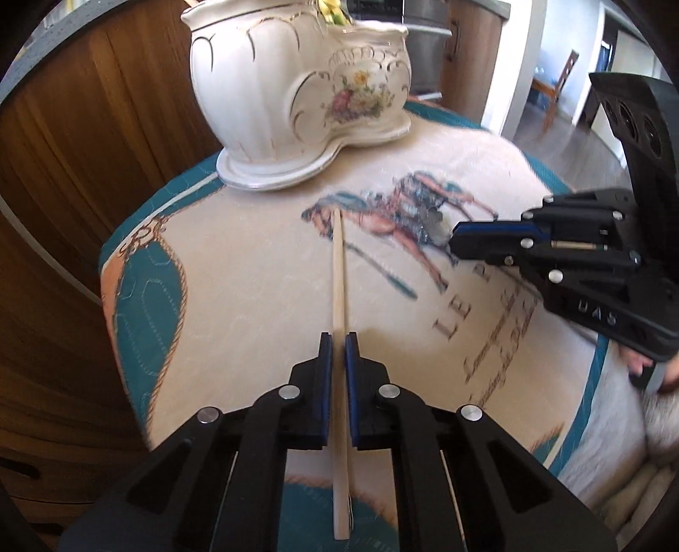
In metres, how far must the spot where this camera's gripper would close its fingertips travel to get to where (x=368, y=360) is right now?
0.035

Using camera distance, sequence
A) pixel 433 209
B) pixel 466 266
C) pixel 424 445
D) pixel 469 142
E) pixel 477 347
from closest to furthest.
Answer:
pixel 424 445, pixel 477 347, pixel 466 266, pixel 433 209, pixel 469 142

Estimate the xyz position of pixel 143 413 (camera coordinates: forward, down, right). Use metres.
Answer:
(0.106, 0.079, -0.113)

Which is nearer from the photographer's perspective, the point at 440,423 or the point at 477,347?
the point at 440,423

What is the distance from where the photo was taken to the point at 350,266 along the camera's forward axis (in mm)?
155

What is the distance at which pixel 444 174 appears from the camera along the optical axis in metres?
0.200

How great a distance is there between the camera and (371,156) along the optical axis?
0.692 ft

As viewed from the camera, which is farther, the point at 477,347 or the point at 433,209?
the point at 433,209

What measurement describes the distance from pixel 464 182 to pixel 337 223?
0.119 meters

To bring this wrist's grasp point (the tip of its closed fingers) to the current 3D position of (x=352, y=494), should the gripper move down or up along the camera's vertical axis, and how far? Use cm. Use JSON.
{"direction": "down", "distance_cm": 6.6}

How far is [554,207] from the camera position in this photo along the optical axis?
0.112m

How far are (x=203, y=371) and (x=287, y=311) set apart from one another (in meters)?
0.058

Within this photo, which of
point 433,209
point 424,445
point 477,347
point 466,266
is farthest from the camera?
point 433,209

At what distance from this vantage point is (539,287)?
0.090 metres

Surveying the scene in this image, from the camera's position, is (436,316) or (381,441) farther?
(436,316)

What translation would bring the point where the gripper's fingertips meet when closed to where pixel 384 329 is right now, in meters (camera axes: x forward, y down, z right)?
(0.004, -0.008, 0.025)

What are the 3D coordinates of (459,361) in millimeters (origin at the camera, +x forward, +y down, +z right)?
(123, 44, 65)

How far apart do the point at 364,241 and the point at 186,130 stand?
0.383 m

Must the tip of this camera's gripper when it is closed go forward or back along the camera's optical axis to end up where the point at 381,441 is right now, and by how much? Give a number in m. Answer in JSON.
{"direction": "back", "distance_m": 0.066}

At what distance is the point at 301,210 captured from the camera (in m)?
0.178

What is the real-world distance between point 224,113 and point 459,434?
0.607 feet

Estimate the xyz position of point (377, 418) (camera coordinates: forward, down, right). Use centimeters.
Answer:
(7.0, 4.2, 1.2)

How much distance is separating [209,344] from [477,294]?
0.159 meters

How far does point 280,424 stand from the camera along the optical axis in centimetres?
6.5

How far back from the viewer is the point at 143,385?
114mm

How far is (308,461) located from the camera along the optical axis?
0.327 ft

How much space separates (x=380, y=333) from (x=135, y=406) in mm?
154
